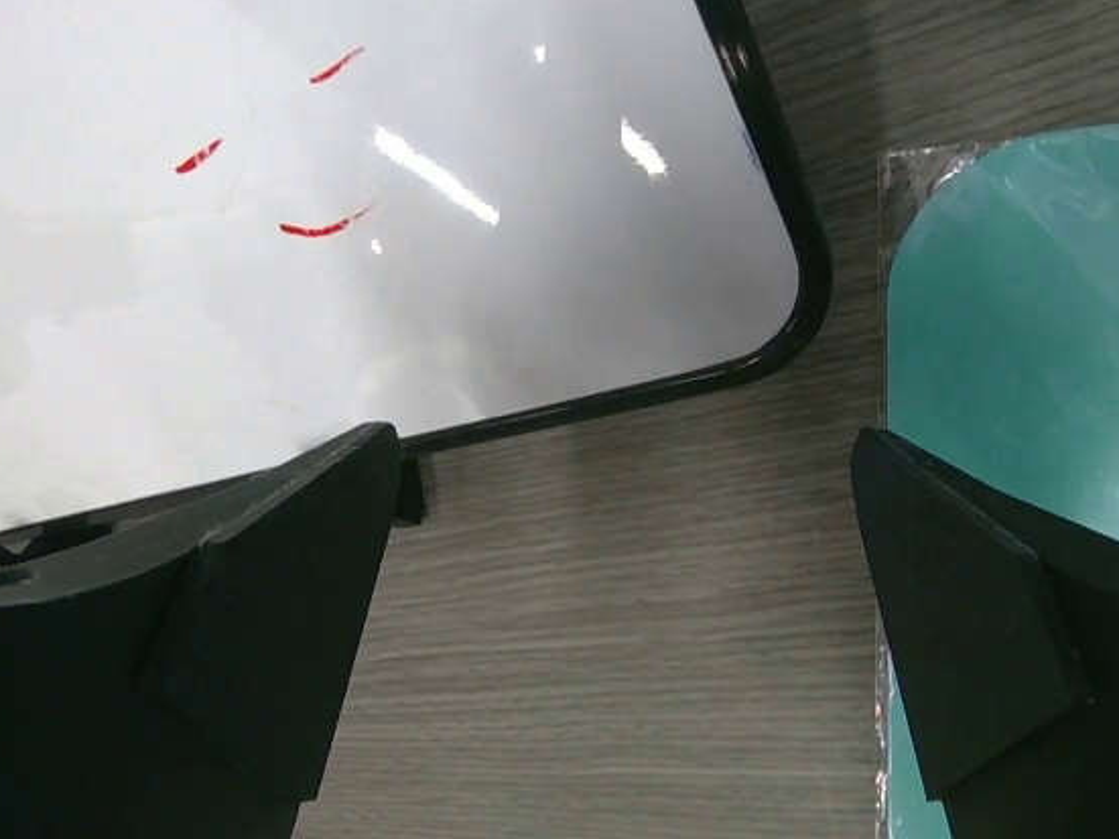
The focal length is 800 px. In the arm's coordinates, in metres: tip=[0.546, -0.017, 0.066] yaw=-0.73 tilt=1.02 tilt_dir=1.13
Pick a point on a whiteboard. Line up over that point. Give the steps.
Whiteboard: at (358, 143)
Going straight down, the gripper lands at: (704, 441)
Offset right in the picture ~ -0.040 m
Offset up in the picture ~ 0.055 m
Picture right, in the arm's axes = (cos(yaw), sin(yaw)) = (cos(-0.73), sin(-0.73)) = (0.745, -0.667)
Picture up, in the arm's axes = (-sin(yaw), cos(yaw)) = (0.667, 0.745)
Move = offset right * picture right + offset up * picture up = -0.040 * (0.745, -0.667) + 0.055 * (0.667, 0.745) = (0.007, 0.068) m
Target = tip + move = (0.546, -0.017) + (0.007, 0.068) = (0.553, 0.051) m
Distance to move = sqrt(0.007**2 + 0.068**2) = 0.068 m
Lined up before the move (within 0.02 m)? 0.068 >= 0.02, so no
